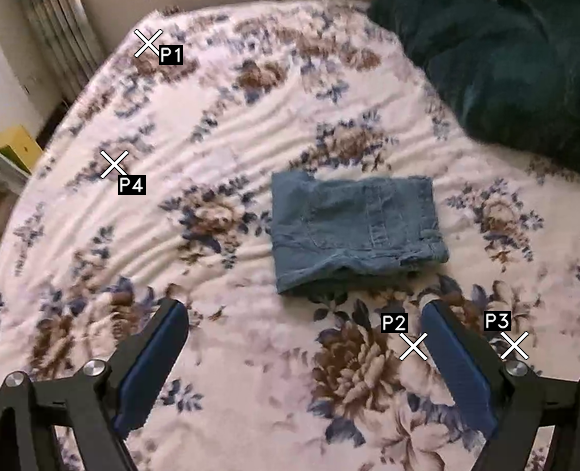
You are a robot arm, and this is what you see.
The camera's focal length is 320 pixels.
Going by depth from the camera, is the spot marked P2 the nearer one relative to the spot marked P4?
yes
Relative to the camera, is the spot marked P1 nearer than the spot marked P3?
no
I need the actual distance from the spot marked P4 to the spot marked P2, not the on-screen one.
roughly 85.5 centimeters
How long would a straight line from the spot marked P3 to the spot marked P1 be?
Somewhere around 168.4 centimeters.
